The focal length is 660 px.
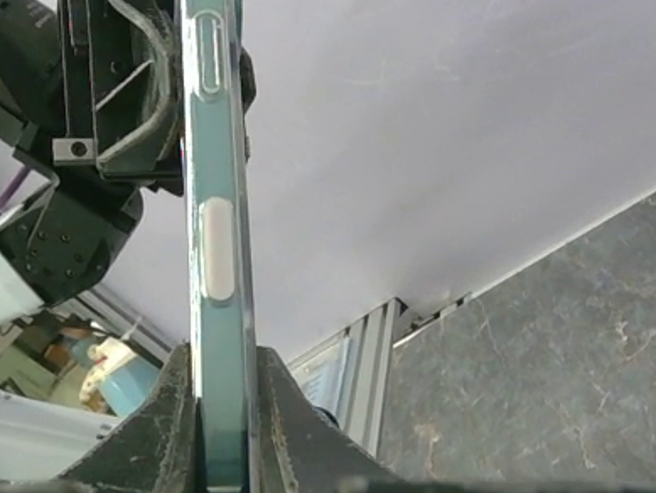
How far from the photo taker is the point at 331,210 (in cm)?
71.1

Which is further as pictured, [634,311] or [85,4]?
[634,311]

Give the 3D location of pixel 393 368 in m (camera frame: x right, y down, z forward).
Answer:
(0.063, 0.121, 0.664)

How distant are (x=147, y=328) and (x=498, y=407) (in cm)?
49.0

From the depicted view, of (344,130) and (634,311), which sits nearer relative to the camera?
(634,311)

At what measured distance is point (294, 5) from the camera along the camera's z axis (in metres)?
0.592

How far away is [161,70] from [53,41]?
0.136 metres

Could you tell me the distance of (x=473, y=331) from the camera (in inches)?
23.97

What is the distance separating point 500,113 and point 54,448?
471 millimetres

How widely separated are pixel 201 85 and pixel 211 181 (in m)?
0.020

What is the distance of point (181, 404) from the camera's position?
4.05 inches

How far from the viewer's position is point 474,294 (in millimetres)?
666

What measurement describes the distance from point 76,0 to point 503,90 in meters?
0.440

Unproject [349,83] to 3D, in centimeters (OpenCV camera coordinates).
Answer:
(1.9, -15.1, 62.6)

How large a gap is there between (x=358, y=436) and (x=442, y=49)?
35.8cm

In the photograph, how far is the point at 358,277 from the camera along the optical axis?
2.482 feet

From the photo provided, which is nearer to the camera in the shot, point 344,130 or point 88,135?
point 88,135

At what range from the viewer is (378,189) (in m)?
0.687

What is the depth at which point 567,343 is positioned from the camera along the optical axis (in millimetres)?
511

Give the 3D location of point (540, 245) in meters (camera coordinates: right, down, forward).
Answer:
(0.203, 0.000, 0.669)

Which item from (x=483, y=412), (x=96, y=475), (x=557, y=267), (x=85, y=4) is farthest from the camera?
(x=557, y=267)

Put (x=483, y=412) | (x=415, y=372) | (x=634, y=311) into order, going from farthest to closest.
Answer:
(x=415, y=372) > (x=483, y=412) > (x=634, y=311)

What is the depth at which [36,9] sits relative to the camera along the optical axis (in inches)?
12.48
